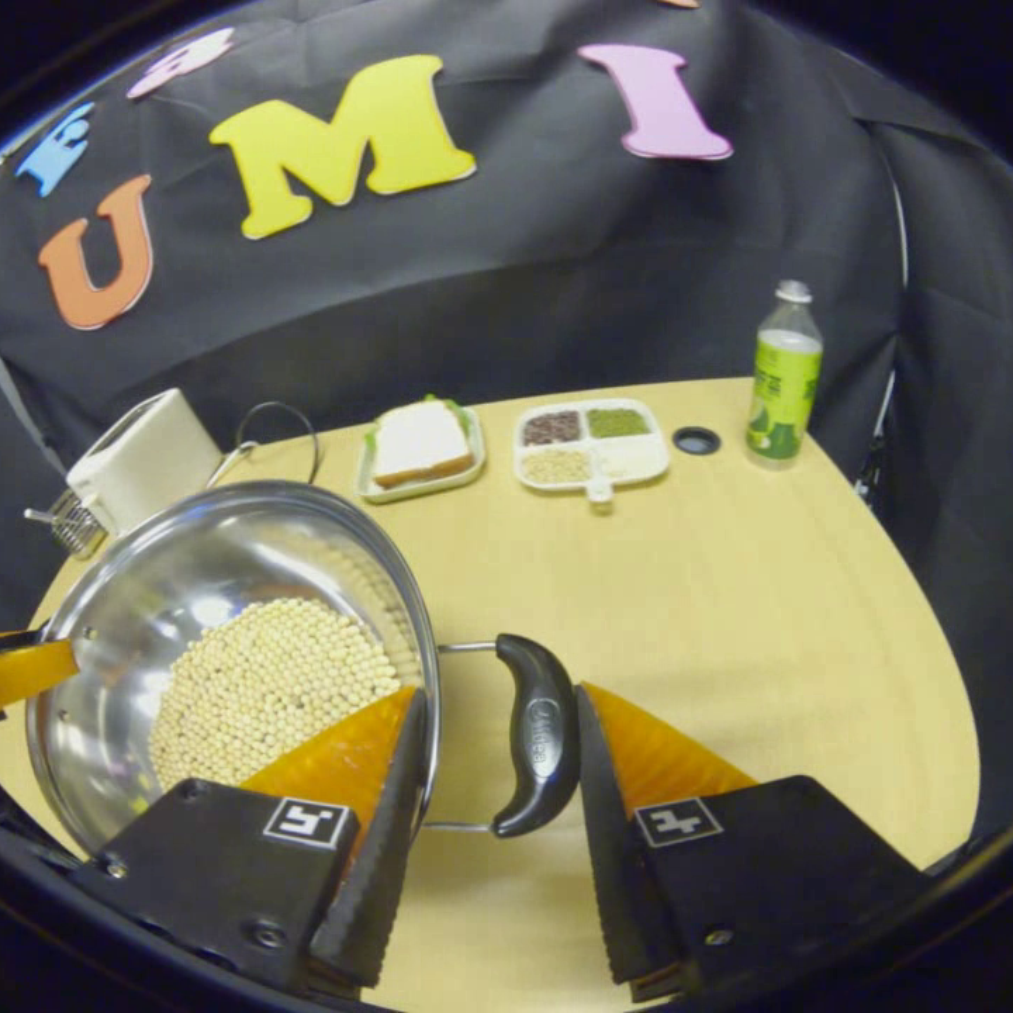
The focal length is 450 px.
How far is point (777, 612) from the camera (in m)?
0.30
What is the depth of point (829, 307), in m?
0.58
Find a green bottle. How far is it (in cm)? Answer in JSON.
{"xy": [791, 346], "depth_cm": 31.3}
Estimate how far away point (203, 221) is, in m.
0.46
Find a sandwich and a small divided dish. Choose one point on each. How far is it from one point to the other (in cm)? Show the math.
Sandwich: at (422, 452), depth: about 50.2 cm
Small divided dish: at (591, 448), depth: about 48.3 cm
Offset across the image: about 18.6 cm
Depth offset = 50.2 - 48.3 = 1.9 cm
Total distance = sqrt(offset across the image^2 + depth offset^2) = sqrt(18.6^2 + 1.9^2) = 18.7 cm
